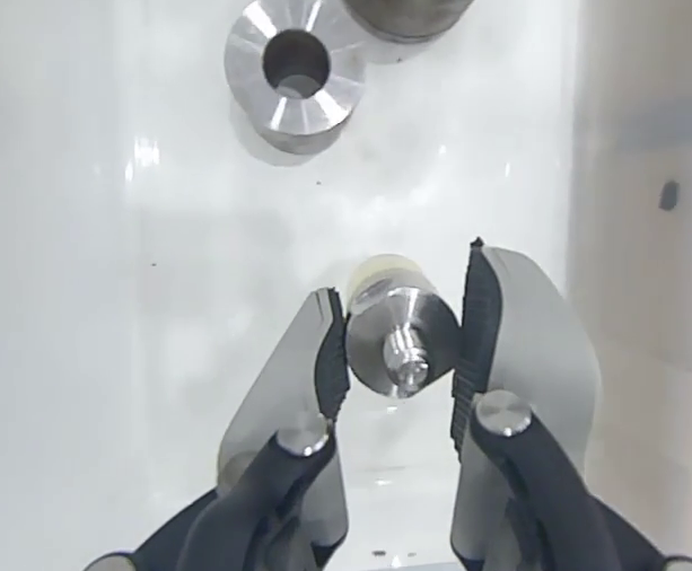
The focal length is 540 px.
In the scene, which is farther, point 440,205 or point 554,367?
point 440,205

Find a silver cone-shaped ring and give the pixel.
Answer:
(295, 72)

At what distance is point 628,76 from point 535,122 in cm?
3.8

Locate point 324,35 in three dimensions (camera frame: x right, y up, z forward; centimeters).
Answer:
(-0.7, 6.8, 14.7)

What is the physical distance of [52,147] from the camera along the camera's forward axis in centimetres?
16.6

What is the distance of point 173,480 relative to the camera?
0.22m

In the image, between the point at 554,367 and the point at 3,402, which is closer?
the point at 554,367

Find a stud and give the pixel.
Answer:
(396,347)

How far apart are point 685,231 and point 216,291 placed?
0.16 metres

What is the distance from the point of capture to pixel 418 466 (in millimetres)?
223

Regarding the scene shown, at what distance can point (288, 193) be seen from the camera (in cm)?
20.2

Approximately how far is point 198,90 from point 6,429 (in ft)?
0.40

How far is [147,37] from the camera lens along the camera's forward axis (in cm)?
19.1

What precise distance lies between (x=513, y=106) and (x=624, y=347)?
0.10m

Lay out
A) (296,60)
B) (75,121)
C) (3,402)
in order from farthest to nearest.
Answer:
(75,121) → (296,60) → (3,402)

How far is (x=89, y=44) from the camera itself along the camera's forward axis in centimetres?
18.5

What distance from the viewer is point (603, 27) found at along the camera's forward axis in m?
0.19

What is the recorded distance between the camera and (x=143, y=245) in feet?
0.66

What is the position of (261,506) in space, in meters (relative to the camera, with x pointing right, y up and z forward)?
(-0.013, -0.031, 0.079)
